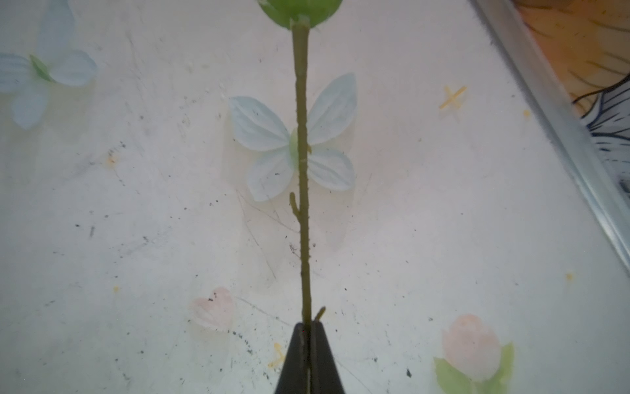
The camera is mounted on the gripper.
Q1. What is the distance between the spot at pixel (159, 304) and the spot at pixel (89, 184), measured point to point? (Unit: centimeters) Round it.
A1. 11 centimetres

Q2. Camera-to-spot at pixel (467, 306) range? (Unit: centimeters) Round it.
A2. 17 centimetres

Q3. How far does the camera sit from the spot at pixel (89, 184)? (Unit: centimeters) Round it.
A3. 19 centimetres

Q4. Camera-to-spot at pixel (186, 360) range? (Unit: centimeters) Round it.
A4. 18 centimetres

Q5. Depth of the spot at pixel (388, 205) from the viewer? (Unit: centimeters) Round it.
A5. 17 centimetres

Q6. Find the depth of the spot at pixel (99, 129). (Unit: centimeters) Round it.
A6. 19 centimetres

